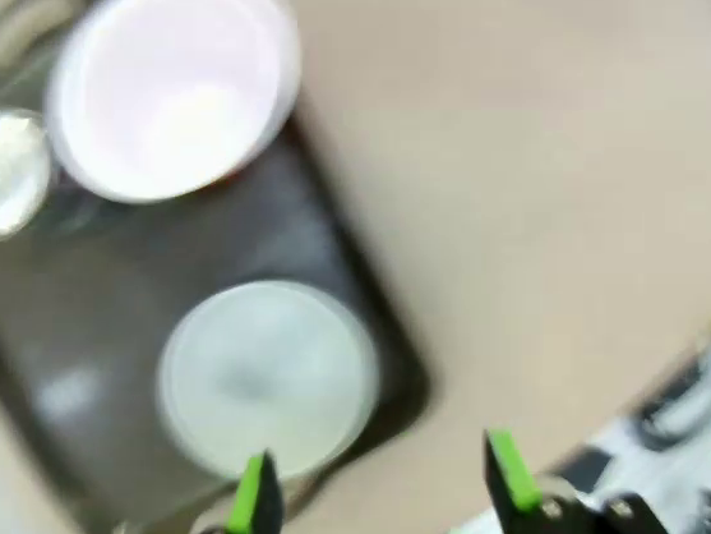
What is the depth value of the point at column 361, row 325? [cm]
Maybe 30.1 centimetres.
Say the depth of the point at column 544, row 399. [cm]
Depth: 33.7 centimetres.
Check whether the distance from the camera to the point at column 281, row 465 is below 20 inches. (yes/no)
yes
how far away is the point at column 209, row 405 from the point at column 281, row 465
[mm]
That's roughly 67 millimetres.
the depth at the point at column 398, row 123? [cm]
Depth: 29.0 centimetres.
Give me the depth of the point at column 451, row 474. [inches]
Close to 13.0 inches.
